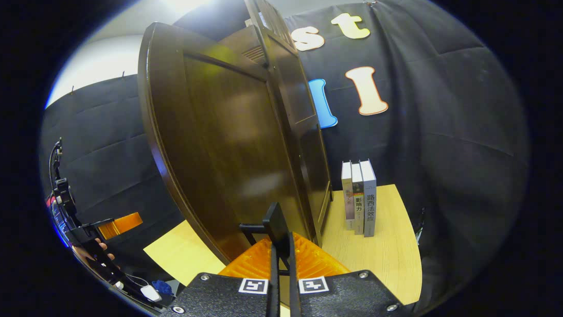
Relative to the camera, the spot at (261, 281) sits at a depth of 0.060 m.
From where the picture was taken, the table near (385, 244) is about 0.355 m away.
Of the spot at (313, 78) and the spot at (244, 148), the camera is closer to the spot at (244, 148).
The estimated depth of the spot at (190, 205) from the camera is 0.095 m.
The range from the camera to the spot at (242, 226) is 0.119 m.
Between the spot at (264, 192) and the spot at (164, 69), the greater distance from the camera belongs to the spot at (264, 192).
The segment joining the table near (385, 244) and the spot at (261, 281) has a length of 0.492 m.
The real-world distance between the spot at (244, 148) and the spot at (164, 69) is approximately 0.127 m.
